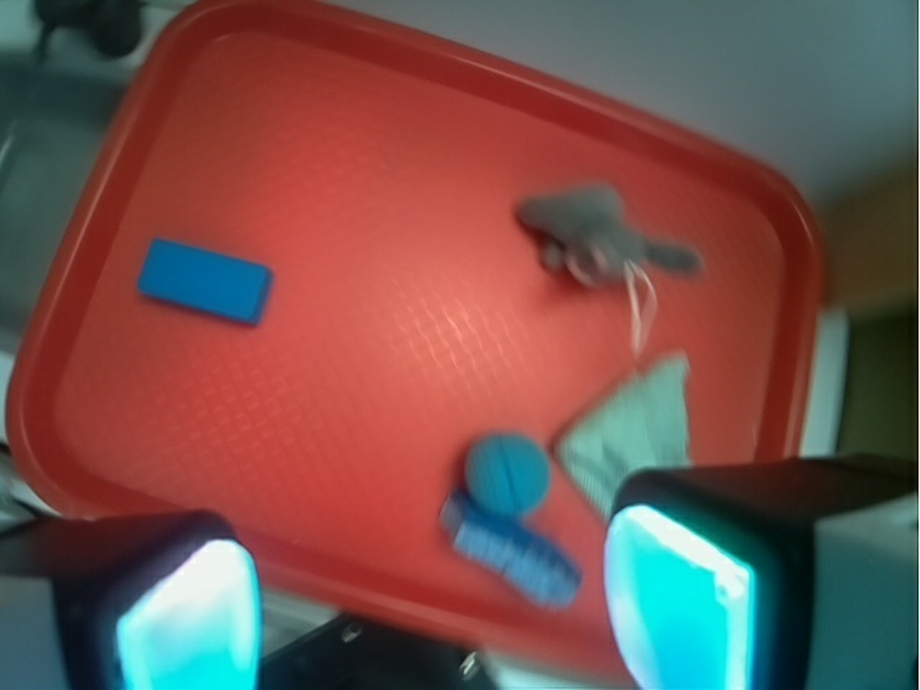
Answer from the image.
Tell me how wide the round blue knitted ball is.
Answer: ~0.038 metres
Edge to edge, how wide is the blue block @ (180, 273)?
Answer: ~0.030 metres
What's the end-to-end length of the blue block @ (180, 273)?
Answer: ~0.062 metres
How far from the camera would you say the red tray is?
Answer: ~0.255 metres
